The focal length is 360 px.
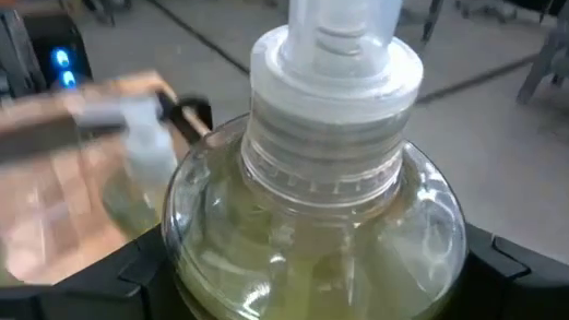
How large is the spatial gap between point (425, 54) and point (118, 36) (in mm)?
2589

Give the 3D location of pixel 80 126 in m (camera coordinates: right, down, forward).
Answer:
(-0.326, -0.054, 0.555)

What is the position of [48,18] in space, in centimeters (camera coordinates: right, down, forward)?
(-137.6, -82.8, 200.9)

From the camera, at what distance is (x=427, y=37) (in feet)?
10.507

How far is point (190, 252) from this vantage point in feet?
0.233

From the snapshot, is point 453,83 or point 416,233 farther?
point 453,83

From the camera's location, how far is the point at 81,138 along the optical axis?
0.542 meters

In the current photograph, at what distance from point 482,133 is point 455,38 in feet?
5.157

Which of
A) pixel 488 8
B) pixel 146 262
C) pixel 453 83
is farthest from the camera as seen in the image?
pixel 488 8

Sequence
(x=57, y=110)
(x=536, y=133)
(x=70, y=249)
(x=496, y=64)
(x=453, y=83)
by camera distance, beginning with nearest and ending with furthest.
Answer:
(x=70, y=249), (x=57, y=110), (x=536, y=133), (x=453, y=83), (x=496, y=64)

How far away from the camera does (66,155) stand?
51.3 cm

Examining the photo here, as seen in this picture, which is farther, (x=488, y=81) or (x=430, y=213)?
(x=488, y=81)

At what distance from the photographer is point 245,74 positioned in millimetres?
2516

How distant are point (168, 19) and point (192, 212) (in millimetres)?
3697

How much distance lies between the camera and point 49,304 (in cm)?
3.6

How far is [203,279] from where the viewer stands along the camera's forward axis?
70mm

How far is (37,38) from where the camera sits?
1.816m

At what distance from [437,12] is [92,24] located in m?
3.076

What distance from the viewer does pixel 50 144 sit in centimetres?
52.2

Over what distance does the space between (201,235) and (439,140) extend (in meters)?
2.199

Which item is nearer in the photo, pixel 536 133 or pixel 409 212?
pixel 409 212

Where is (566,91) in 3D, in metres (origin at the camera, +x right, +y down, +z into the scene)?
(2.063, -0.504, 2.604)
